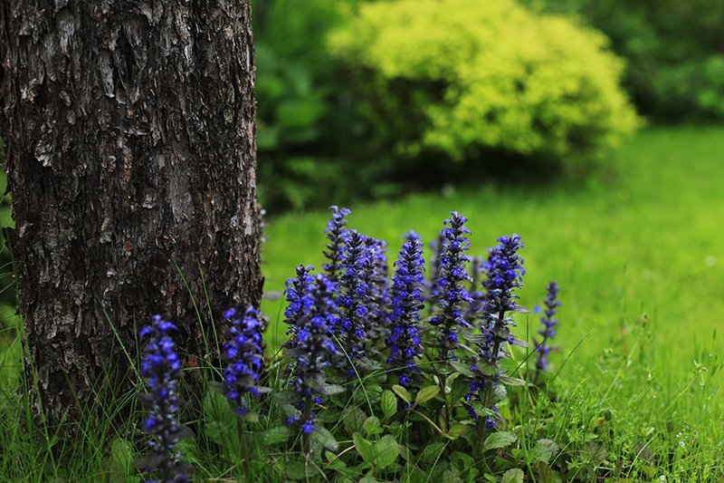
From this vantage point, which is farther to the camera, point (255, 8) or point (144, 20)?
point (255, 8)

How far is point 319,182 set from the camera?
8.00 meters

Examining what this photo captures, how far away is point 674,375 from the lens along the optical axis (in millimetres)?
2936

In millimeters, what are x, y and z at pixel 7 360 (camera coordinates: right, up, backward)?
(-1512, -506, -2902)

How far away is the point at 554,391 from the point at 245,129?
1648 millimetres

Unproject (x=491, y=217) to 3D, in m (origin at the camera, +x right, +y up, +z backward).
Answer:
(1.29, 0.24, -6.75)

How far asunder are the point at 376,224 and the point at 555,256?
180 centimetres

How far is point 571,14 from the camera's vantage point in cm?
1170

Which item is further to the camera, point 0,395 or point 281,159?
point 281,159

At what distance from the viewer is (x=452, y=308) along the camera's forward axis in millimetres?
2154

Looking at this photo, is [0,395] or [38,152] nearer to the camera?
[38,152]

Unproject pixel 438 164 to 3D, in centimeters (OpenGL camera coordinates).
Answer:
(94, 94, -833)

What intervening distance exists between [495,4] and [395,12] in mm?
1225

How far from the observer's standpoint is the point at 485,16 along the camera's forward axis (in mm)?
8148

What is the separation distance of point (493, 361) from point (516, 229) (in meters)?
4.44

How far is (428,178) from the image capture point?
8625mm

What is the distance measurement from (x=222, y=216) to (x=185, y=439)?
709 millimetres

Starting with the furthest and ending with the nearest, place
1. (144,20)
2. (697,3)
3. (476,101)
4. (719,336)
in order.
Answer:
(697,3) > (476,101) > (719,336) > (144,20)

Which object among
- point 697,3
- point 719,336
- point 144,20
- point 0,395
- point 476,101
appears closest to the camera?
point 144,20

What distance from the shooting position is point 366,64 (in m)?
8.37

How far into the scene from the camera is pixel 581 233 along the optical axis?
6273 mm

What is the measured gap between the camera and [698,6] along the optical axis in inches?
525

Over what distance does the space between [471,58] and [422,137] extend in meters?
1.07
